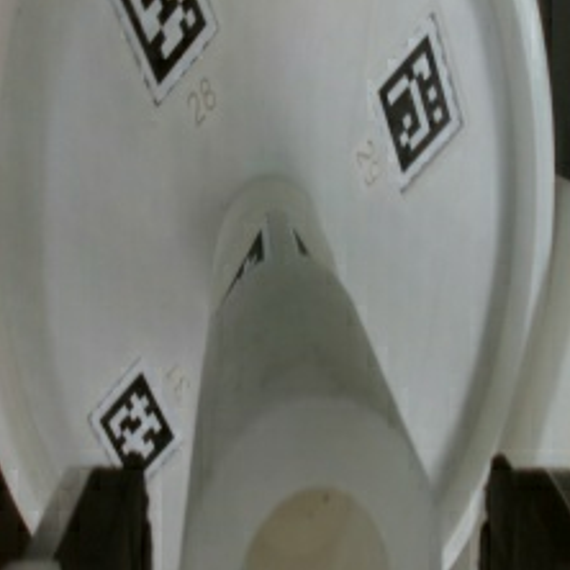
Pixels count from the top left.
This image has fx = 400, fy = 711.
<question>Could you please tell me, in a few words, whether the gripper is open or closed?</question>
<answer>The gripper is open.</answer>
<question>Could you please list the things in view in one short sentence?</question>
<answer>There is a large pale round disc, a pale post rising from it, several black-and-white square markers, and dark gripper fingers at the bottom edge.</answer>
<question>Camera distance of the post at (306, 383)?</question>
<answer>About 2.4 inches.</answer>
<question>Give me the range from the camera to the disc at (281, 127).</question>
<answer>5.7 inches or so.</answer>
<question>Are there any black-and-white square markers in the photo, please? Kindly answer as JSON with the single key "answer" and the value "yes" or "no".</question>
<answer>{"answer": "yes"}</answer>
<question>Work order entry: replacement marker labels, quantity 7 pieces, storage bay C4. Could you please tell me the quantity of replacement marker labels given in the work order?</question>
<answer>The work order gives a quantity of 7 pieces.</answer>
